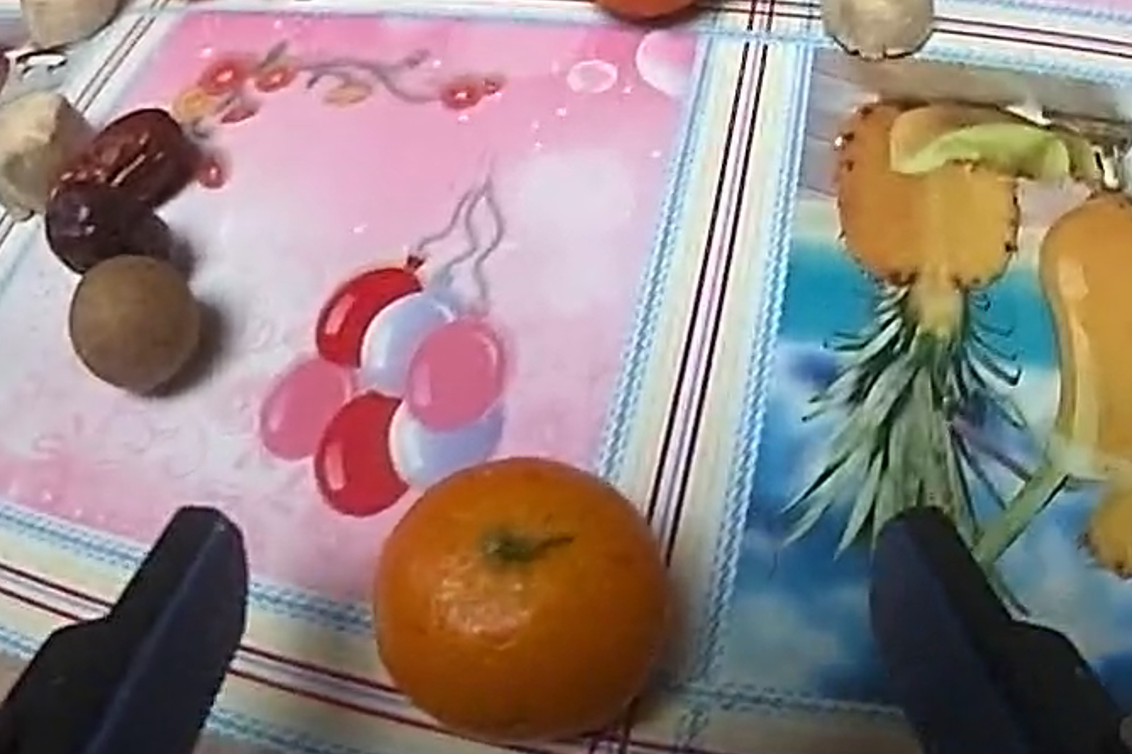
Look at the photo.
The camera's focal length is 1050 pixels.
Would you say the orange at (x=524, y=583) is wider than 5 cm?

no

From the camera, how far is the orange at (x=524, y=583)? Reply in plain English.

Depth: 11.0 cm.

